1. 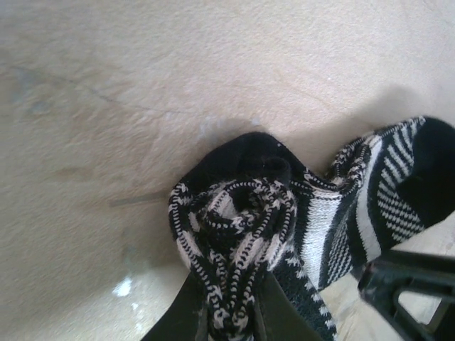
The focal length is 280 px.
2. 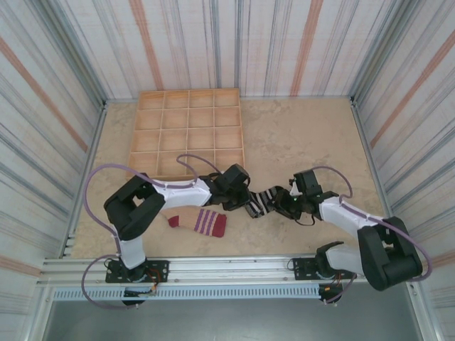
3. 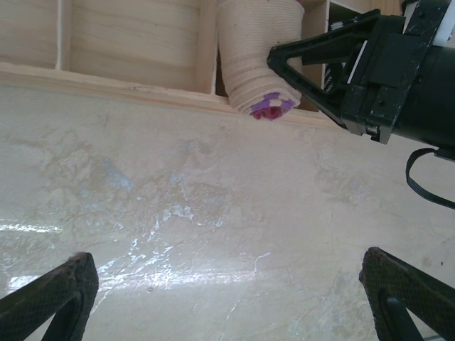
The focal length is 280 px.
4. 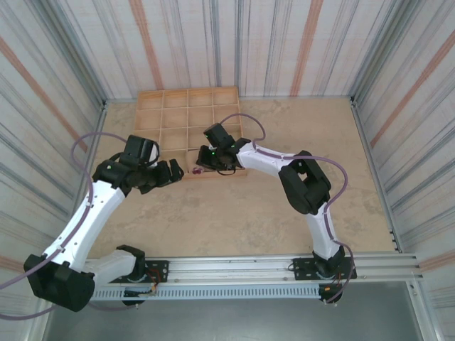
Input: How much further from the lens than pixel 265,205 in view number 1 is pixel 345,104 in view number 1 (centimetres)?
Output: Approximately 4.8 cm
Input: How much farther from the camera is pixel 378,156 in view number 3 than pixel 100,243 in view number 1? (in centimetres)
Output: 28.4 cm
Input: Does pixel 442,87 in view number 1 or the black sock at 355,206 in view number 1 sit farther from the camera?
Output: Pixel 442,87 in view number 1
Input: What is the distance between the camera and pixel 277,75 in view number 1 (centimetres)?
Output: Approximately 10.5 cm
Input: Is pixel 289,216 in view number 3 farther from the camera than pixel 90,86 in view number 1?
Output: Yes
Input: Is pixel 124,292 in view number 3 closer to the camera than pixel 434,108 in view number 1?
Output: No
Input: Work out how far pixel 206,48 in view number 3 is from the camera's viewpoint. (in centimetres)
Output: Approximately 23.6 cm
